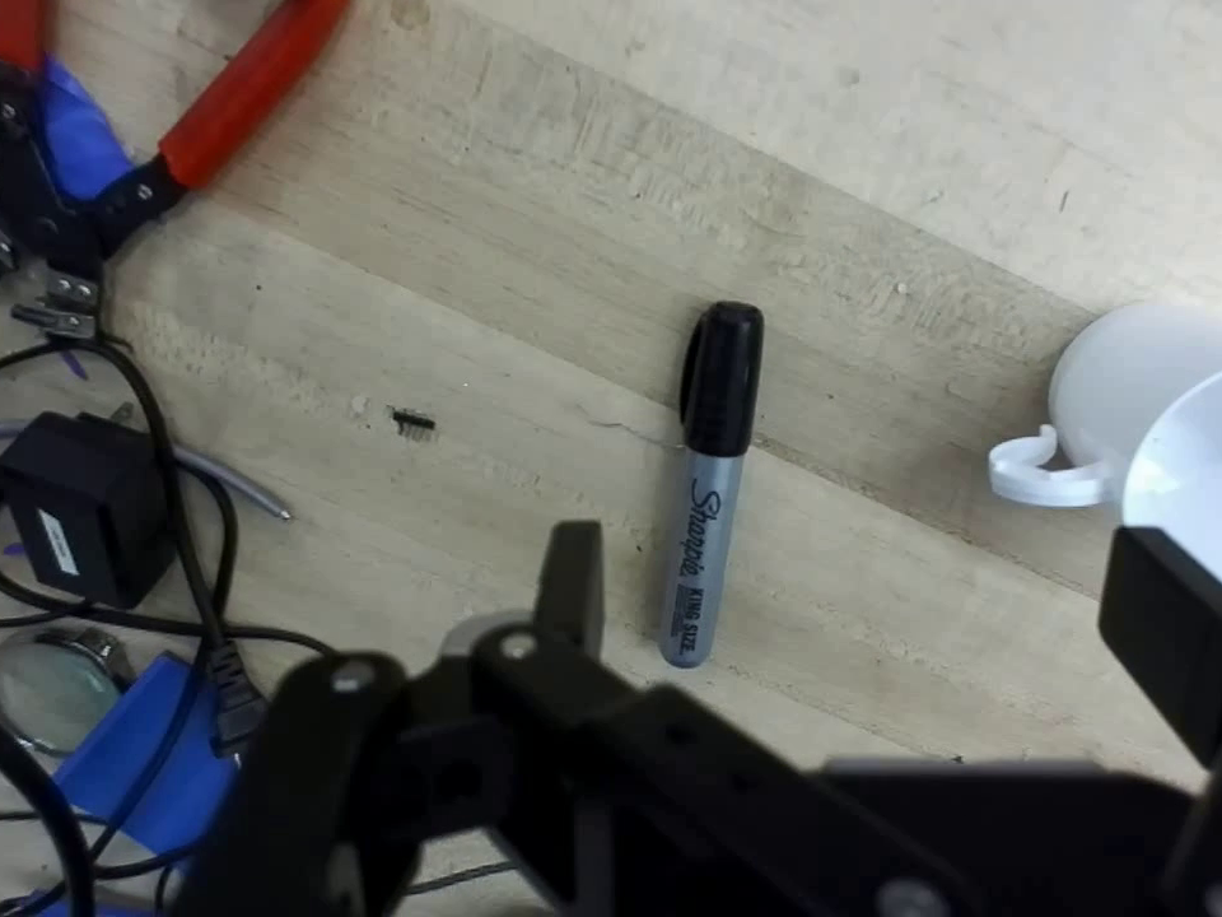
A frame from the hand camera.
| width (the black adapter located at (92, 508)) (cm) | 7.2 |
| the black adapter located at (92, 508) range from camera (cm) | 30.9 |
